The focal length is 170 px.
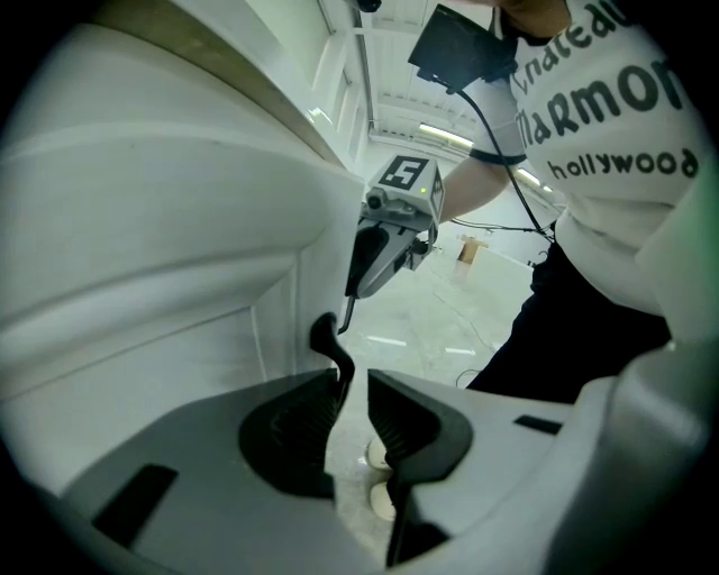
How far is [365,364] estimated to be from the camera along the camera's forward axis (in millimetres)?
794

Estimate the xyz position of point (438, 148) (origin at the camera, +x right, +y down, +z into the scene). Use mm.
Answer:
(1940, -3384, 3230)

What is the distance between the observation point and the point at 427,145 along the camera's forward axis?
3256 millimetres

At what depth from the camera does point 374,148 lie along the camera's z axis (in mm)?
3516

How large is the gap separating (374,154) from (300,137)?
4533 millimetres

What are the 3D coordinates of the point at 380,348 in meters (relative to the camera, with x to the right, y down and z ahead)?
(0.119, 0.352, 0.922)

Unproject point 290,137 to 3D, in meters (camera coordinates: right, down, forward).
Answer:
(-0.108, -0.235, 0.204)

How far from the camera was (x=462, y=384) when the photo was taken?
0.759m

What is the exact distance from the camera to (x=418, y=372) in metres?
0.810

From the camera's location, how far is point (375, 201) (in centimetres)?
19.6

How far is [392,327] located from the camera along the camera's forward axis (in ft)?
3.654

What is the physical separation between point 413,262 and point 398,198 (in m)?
0.102

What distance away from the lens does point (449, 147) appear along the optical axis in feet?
10.302

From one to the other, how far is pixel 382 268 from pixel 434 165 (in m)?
0.134

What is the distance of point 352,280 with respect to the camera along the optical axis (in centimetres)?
18.1
